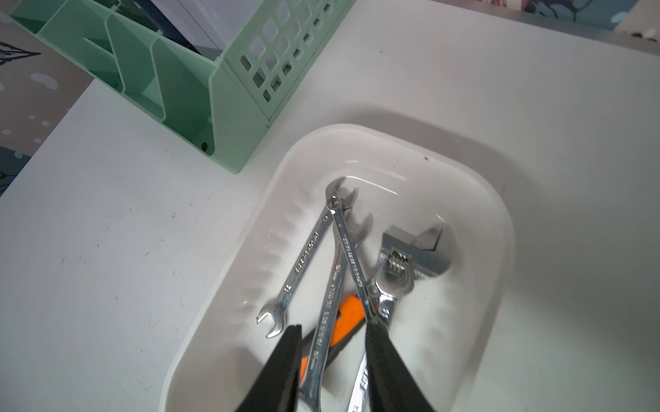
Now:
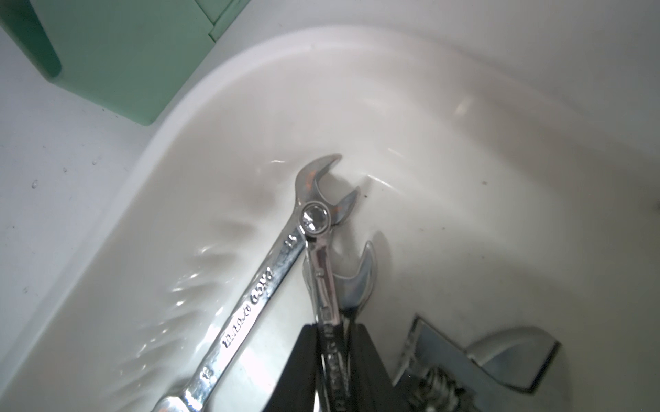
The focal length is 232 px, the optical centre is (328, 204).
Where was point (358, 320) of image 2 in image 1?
[360, 245]
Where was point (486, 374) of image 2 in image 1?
[414, 247]
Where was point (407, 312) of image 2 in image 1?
[380, 234]
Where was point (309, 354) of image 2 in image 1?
on the gripper
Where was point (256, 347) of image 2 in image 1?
[309, 269]
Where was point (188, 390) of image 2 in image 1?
[276, 301]
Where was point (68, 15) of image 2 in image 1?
[222, 130]
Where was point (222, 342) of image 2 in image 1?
[294, 270]
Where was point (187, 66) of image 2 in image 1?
[256, 142]
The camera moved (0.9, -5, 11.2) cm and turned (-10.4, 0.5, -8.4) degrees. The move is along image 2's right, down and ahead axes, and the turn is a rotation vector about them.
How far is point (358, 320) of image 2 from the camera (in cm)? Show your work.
Match in image 1: (360, 245)
Lens distortion: small, but non-square pixels can throw off triangulation
Estimated depth ≈ 10.3 cm
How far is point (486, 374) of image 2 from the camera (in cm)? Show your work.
Match in image 1: (414, 247)
Lens distortion: small, but non-square pixels can throw off triangulation
Estimated depth ≈ 8.5 cm
